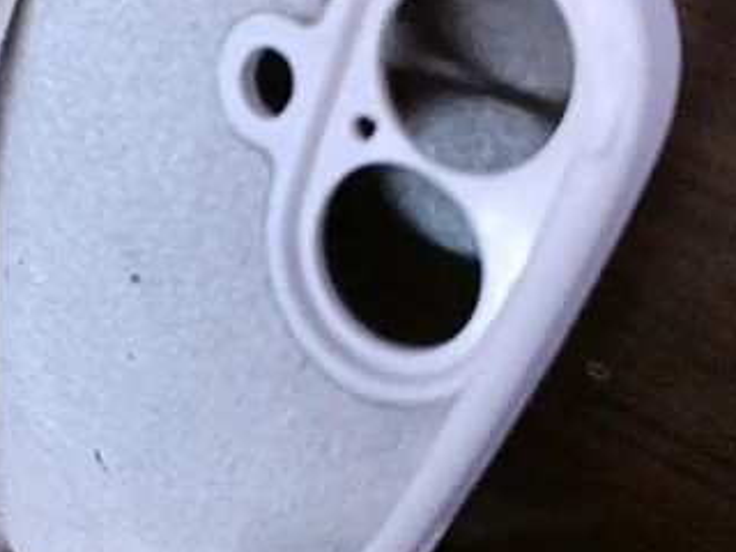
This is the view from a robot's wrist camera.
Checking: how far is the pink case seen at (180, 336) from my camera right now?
around 8.7 cm
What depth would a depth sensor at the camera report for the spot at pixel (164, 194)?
around 8.1 cm
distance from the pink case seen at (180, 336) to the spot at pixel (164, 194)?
around 1.7 cm
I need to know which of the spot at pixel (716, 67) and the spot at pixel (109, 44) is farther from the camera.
the spot at pixel (109, 44)
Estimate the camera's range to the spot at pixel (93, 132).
around 8.3 cm
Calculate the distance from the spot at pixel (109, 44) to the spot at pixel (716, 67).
around 6.0 cm
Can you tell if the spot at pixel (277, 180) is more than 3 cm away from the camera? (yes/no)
yes
